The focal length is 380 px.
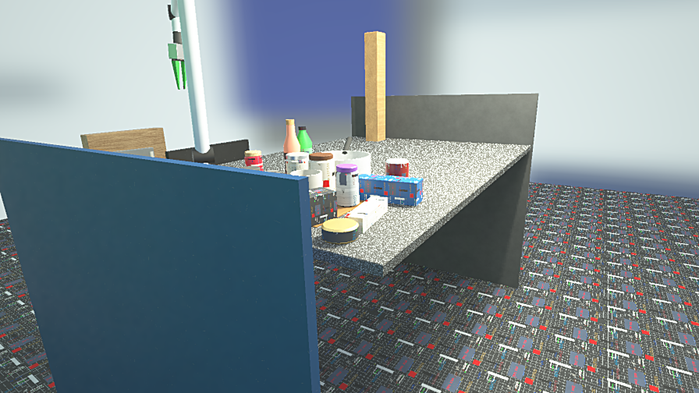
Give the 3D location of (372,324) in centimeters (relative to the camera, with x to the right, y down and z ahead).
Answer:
(12.5, 69.9, 206.3)

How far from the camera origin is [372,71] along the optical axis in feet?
7.821

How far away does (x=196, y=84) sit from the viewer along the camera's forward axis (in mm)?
1082

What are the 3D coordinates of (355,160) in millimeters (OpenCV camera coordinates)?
(19, -115, 1203)

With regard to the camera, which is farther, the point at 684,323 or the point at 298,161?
the point at 684,323

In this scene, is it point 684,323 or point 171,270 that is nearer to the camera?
point 171,270

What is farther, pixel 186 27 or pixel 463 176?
pixel 463 176

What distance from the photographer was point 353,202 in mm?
1087

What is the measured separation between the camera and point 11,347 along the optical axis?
195.6 cm

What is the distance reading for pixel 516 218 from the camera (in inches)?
90.14

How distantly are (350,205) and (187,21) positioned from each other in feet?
2.174

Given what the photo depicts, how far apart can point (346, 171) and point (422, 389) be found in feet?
3.590

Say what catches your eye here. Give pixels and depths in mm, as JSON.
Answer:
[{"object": "box", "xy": [368, 212], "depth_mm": 926}, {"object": "can", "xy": [339, 231], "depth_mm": 828}, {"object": "jar", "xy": [347, 185], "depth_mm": 1070}]

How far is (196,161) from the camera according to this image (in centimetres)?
115.8

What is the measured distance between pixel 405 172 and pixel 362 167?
140 millimetres

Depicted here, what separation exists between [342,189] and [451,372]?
3.706ft

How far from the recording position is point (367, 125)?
2500 mm

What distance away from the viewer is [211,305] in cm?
65.8
